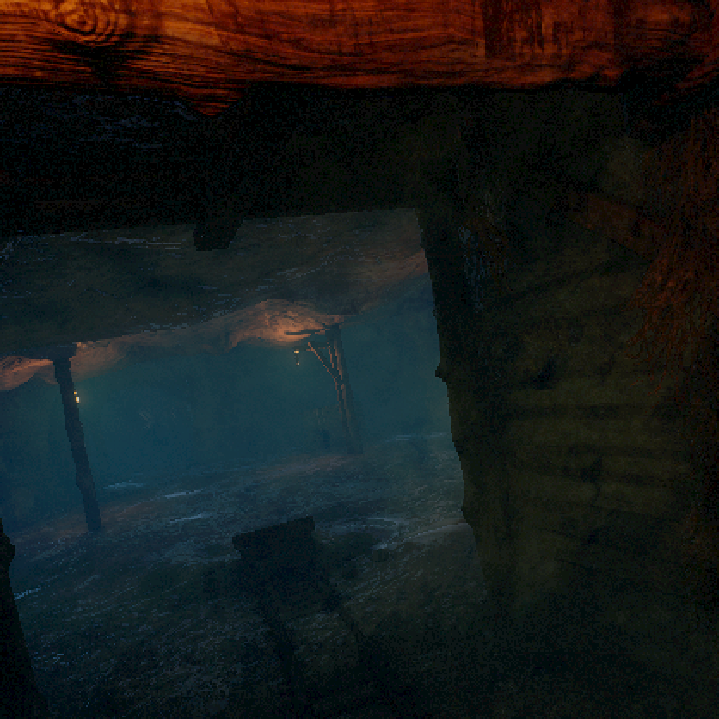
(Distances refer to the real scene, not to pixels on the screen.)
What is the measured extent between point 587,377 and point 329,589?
4.24m

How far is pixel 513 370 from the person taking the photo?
5.21 metres

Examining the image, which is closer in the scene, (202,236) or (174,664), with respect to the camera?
(202,236)

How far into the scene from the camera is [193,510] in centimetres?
1443

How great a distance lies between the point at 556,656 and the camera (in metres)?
4.62

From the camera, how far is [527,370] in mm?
5068

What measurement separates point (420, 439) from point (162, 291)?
12.5 metres

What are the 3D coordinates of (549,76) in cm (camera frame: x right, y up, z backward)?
(71, 105, -218)

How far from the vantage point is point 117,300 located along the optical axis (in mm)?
9531

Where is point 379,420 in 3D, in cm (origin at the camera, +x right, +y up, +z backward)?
(92, -298, -2605)

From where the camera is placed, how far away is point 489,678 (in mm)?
4485

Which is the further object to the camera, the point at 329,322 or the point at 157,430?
the point at 157,430

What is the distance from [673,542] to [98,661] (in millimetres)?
6025

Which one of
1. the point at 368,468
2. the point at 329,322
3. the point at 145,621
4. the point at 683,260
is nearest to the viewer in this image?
the point at 683,260

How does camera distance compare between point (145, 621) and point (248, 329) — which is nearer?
point (145, 621)

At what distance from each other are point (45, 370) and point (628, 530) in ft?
60.1

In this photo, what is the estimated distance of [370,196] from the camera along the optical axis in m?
4.75

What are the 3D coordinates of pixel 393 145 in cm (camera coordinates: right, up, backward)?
(23, 147, -394)

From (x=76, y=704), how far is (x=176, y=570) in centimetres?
362

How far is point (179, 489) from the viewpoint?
18770mm

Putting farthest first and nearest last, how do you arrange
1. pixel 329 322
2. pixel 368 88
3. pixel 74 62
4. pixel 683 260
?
1. pixel 329 322
2. pixel 683 260
3. pixel 368 88
4. pixel 74 62

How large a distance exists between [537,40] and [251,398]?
26019 millimetres

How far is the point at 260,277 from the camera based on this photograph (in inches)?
402
